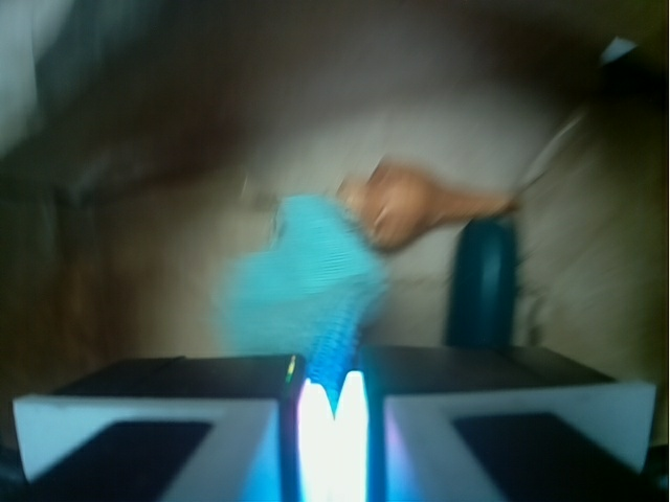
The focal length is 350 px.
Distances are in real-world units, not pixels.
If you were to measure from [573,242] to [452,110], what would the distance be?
7.2cm

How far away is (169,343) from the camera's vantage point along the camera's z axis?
155 mm

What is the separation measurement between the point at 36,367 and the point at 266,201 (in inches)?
4.72

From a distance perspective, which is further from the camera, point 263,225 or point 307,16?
point 263,225

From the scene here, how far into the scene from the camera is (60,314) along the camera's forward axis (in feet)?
0.479

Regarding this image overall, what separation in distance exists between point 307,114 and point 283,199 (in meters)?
0.036

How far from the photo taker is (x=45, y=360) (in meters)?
0.139

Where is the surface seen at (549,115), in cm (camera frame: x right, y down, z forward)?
(9.2, -5.6, 13.1)

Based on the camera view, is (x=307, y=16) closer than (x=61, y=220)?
Yes

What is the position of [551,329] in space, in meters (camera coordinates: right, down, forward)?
(0.093, 0.030, 0.134)

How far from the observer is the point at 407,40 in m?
0.123

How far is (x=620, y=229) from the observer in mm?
130

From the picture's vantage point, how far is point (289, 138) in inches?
5.74

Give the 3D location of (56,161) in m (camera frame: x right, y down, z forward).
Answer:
(-0.104, -0.038, 0.130)

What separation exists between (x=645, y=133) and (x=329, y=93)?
126 millimetres

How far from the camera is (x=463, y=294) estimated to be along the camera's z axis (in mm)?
129

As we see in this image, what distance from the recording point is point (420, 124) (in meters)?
0.140

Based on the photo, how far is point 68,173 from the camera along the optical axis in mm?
138

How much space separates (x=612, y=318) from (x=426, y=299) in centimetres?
7.6

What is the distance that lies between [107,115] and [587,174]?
187mm
